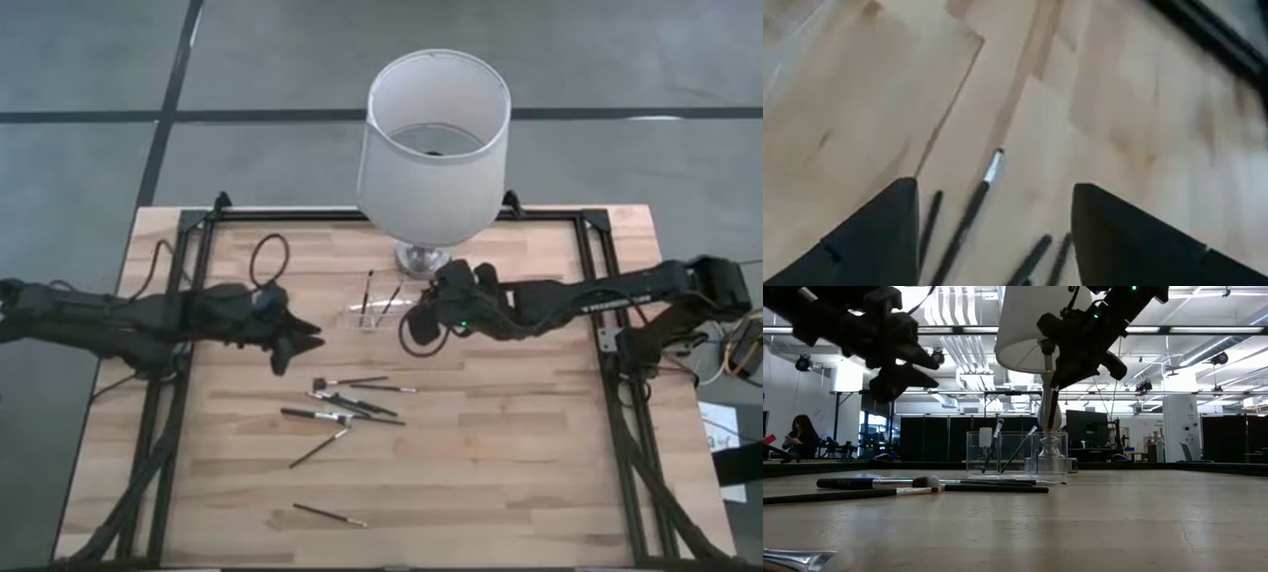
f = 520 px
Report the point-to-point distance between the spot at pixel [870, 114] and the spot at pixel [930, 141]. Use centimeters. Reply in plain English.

Roughly 4.2 cm in a straight line.

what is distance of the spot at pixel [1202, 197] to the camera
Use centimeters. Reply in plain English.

Looks like 48.1 cm.

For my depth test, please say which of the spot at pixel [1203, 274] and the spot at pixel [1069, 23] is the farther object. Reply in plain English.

The spot at pixel [1069, 23], by depth.

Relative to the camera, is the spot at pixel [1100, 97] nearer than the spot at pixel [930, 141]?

no

